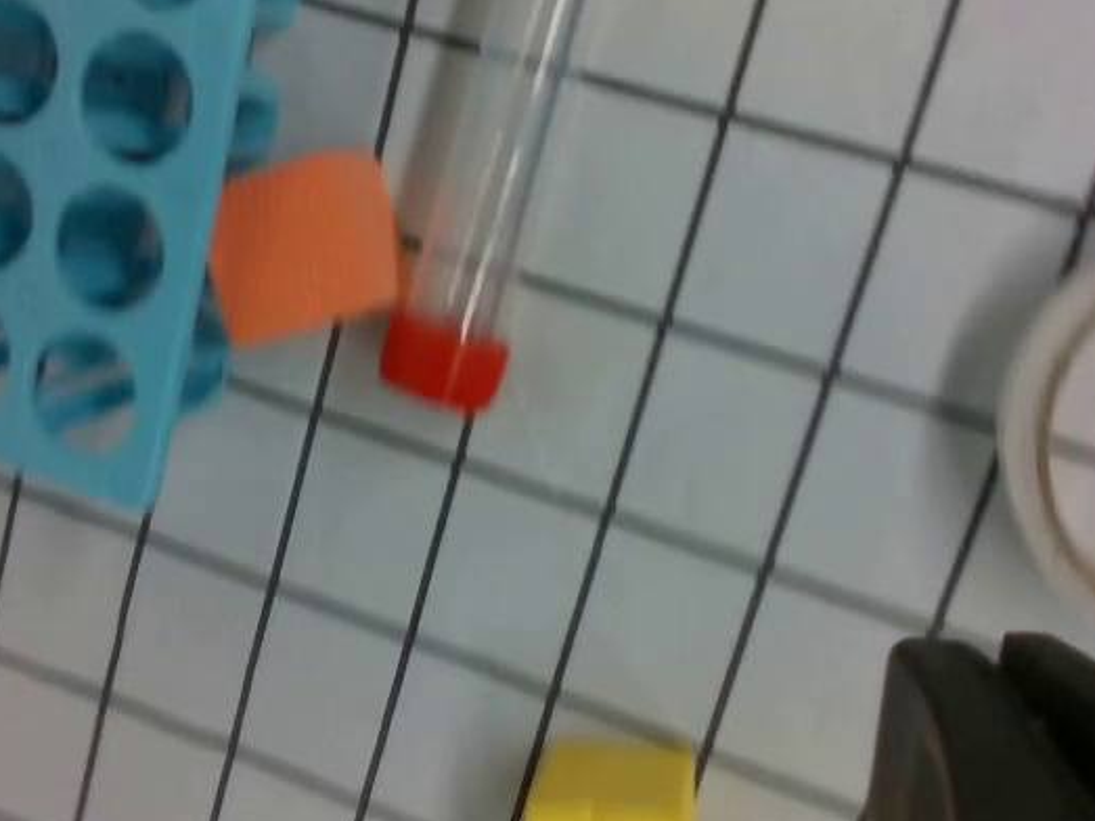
[request] how wide the orange block is?
[reply] approximately 45 millimetres
[request] What's the straight distance from the test tube located at x=444, y=352 over to the orange block located at x=306, y=248?
[reply] approximately 39 millimetres
